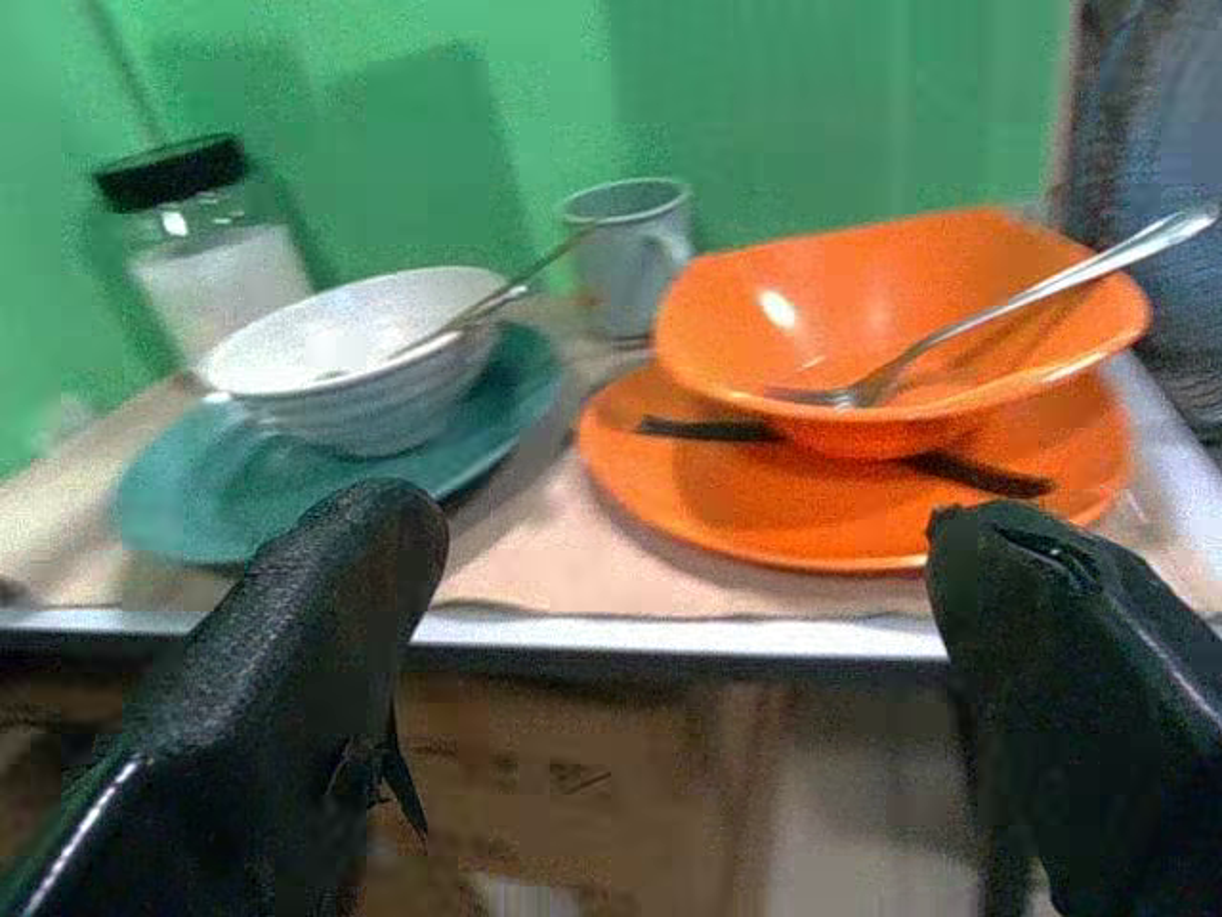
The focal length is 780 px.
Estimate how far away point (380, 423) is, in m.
0.352
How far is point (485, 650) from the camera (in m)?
0.284
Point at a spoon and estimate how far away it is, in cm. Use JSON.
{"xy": [495, 298], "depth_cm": 37.5}
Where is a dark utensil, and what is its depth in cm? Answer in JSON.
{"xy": [963, 467], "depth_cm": 29.4}
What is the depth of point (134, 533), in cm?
34.7
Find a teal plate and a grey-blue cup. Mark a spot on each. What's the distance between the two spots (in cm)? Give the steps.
Teal plate: pixel (189, 503), depth ~ 37.7 cm
Grey-blue cup: pixel (631, 251), depth ~ 43.1 cm
Offset in the image plane ~ 25.6 cm
Depth offset = 43.1 - 37.7 = 5.4 cm
Straight-line distance = sqrt(offset in the image plane**2 + depth offset**2) = sqrt(25.6**2 + 5.4**2) = 26.2 cm
